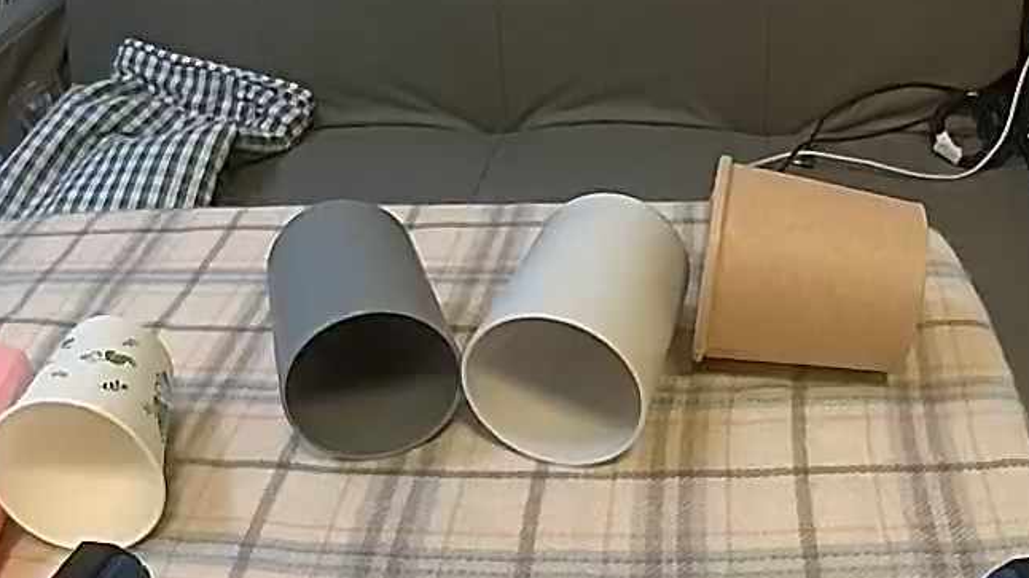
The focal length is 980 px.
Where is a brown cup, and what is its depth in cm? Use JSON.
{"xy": [811, 276], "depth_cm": 37.1}
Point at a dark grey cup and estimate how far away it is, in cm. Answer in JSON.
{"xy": [370, 370], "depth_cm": 41.5}
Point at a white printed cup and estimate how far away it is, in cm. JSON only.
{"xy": [77, 456], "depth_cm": 34.1}
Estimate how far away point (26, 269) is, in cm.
51.1
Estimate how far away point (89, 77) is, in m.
1.150
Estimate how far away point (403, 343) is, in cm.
41.9
